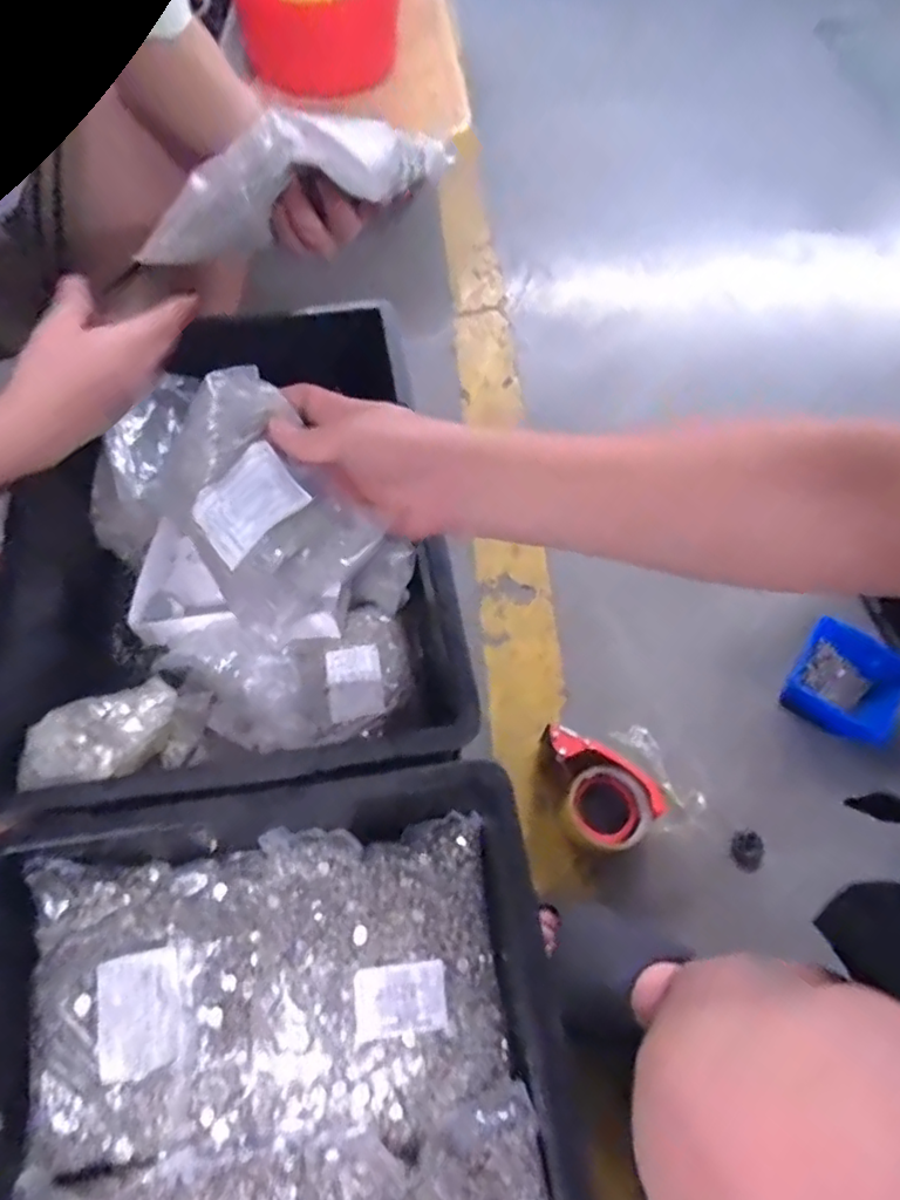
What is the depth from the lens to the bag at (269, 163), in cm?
42.9
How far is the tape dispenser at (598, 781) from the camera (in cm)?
75.0
